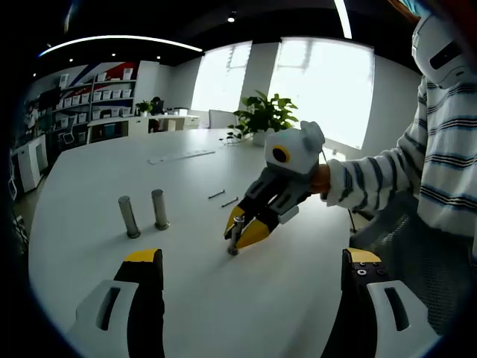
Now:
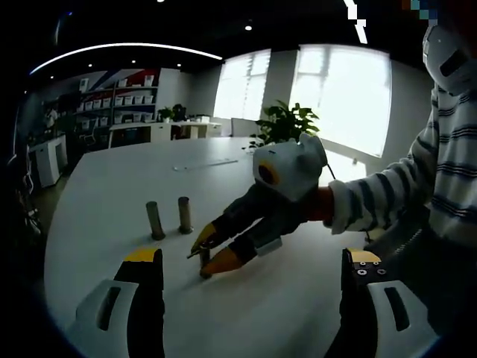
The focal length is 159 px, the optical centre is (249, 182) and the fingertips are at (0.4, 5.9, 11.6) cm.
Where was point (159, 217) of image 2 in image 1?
[133, 213]
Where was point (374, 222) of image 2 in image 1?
[365, 201]
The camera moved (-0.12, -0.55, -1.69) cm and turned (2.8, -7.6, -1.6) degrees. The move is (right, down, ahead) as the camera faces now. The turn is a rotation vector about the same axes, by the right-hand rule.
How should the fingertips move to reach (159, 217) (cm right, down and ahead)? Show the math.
In image 1: (133, 213)
Lens distortion: too large to triangulate
Depth ≈ 21.8 cm
Right of the camera ≈ -14.4 cm
Down from the camera ≈ 5.5 cm
From the fingertips = (right, down, depth) - fingertips = (-14.4, 5.5, 21.8) - (0.4, 5.9, 11.6) = (-14.8, -0.4, 10.2) cm
Between the fingers? no
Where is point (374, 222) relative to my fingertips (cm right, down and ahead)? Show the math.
In image 1: (365, 201)
Lens distortion: too large to triangulate
Depth ≈ 18.8 cm
Right of the camera ≈ 19.7 cm
Down from the camera ≈ 6.3 cm
From the fingertips = (right, down, depth) - fingertips = (19.7, 6.3, 18.8) - (0.4, 5.9, 11.6) = (19.3, 0.4, 7.2) cm
Between the fingers? no
